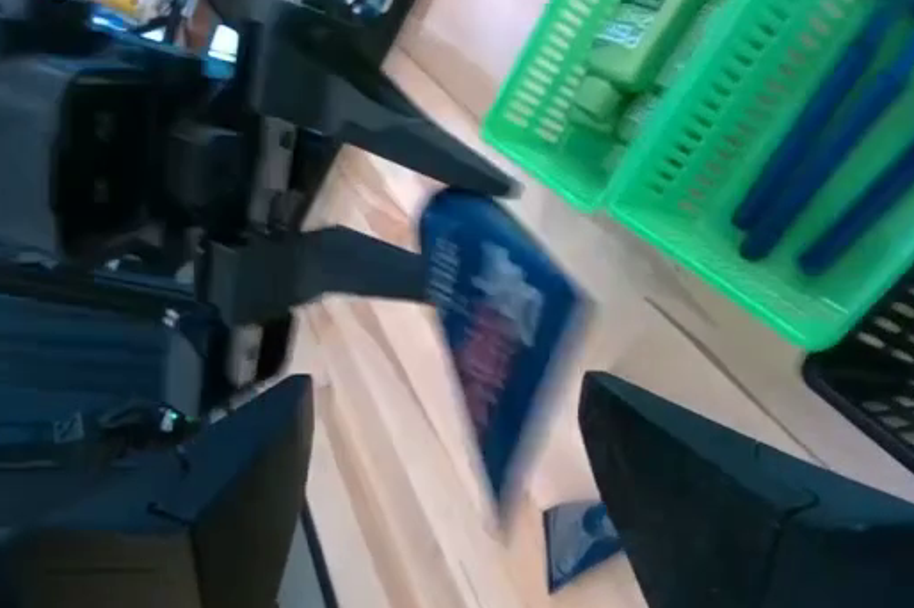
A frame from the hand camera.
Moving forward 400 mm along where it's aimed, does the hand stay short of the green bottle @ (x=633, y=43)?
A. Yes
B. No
B
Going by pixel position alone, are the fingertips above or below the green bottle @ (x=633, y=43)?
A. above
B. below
B
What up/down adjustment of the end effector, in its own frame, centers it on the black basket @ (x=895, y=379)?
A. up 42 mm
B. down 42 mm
B
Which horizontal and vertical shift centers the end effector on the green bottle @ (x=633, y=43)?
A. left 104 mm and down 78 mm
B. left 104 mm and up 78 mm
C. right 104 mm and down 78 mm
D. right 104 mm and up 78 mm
D
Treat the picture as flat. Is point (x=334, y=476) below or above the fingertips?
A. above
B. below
B
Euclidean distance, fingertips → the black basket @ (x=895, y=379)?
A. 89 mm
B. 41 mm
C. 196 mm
C
